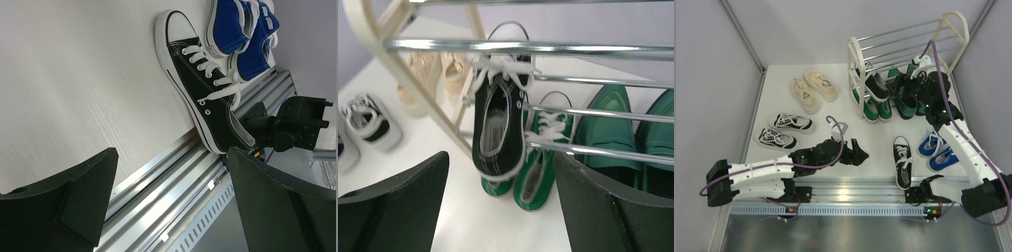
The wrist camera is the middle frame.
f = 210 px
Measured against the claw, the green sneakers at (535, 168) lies right.
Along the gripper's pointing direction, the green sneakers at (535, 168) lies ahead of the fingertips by 9.7 cm.
